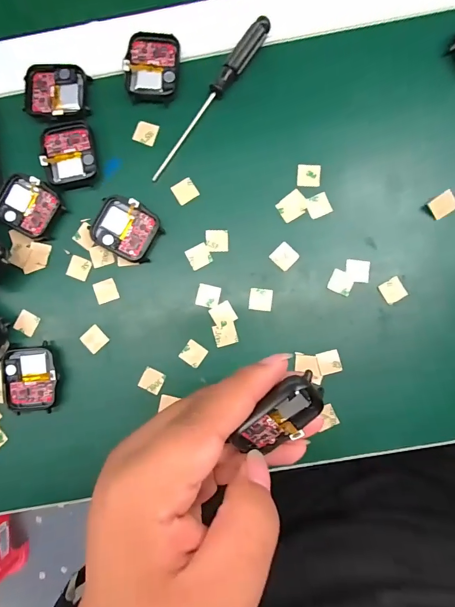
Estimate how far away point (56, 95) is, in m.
0.255
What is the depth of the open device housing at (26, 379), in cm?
25.5
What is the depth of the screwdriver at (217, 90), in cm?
25.5
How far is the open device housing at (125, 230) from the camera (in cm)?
25.6
